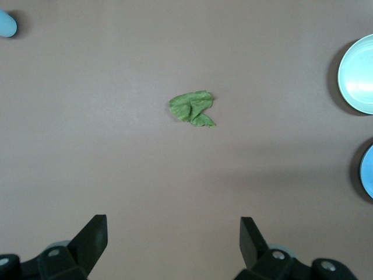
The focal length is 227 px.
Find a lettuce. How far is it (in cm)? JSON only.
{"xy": [192, 109], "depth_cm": 60.3}
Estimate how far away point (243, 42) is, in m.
0.60
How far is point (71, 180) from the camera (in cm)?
65.2
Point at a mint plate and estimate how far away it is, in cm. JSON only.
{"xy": [359, 81], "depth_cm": 57.7}
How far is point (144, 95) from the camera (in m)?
0.62
